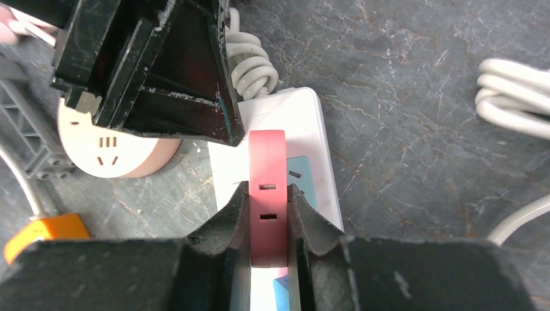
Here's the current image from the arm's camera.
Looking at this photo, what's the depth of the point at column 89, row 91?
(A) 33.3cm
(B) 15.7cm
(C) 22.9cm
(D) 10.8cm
(D)

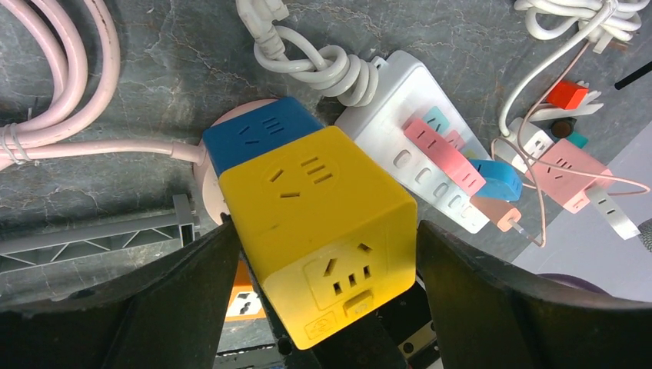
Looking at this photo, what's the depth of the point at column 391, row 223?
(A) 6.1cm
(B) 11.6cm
(B)

